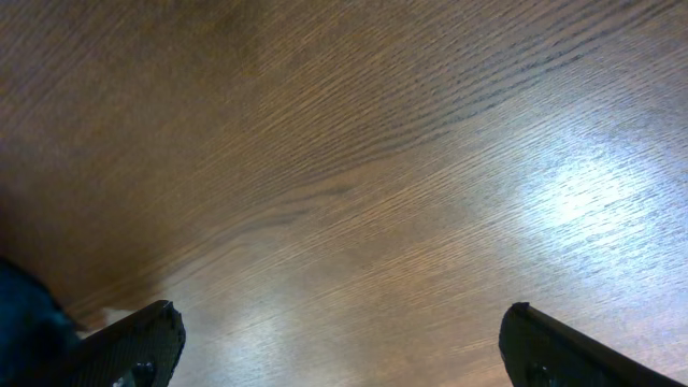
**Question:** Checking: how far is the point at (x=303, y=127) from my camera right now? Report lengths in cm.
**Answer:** 23.4 cm

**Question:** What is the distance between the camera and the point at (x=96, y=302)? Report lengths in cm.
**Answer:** 33.5 cm

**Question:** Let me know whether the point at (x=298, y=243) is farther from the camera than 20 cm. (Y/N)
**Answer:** Y

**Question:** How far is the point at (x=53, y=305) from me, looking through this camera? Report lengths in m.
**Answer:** 0.339 m

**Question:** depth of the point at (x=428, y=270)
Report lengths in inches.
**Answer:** 10.8 in

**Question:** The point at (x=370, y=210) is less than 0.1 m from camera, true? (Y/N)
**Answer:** N

